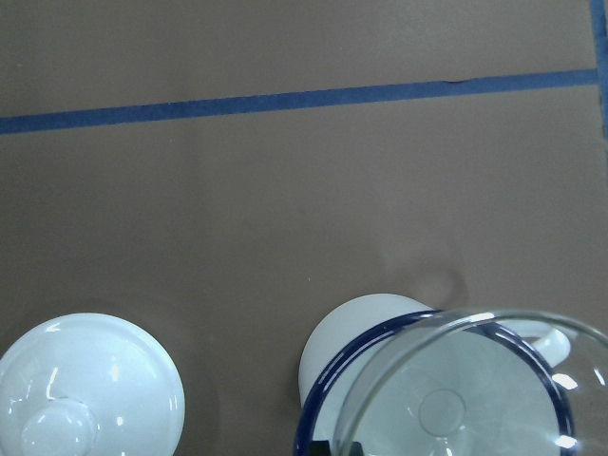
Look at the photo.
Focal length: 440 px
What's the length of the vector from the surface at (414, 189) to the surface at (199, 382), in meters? ~0.175 meters
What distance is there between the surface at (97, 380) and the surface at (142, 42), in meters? ~0.194 meters
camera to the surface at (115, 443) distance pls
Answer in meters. ~0.234 meters
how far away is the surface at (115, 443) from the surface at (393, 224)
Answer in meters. ~0.198 meters
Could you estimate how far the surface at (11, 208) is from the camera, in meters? ~0.255 meters
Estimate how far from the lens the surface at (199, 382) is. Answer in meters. ~0.263 meters
